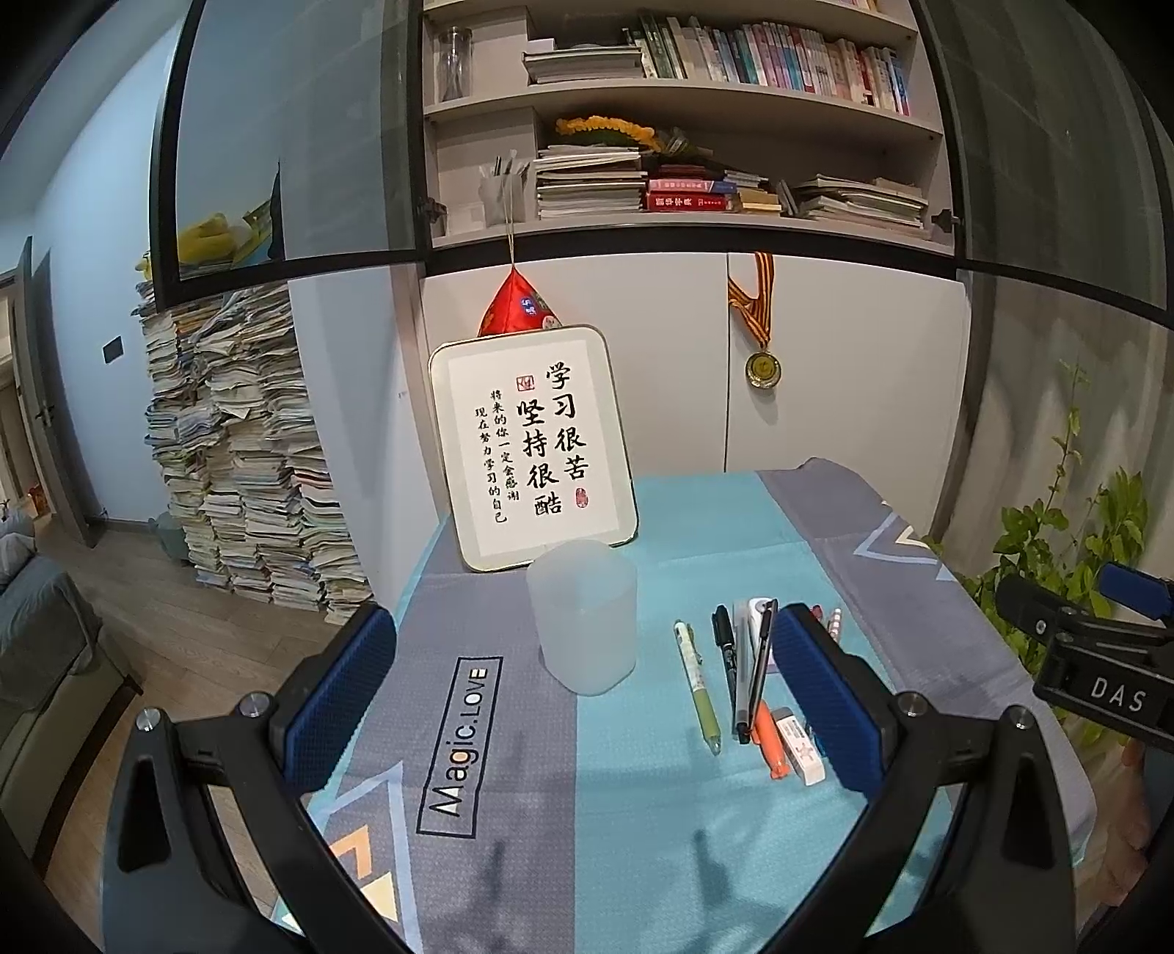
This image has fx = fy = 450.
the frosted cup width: 69 millimetres
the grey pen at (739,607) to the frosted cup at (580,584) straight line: 153 millimetres
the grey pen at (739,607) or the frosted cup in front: The frosted cup
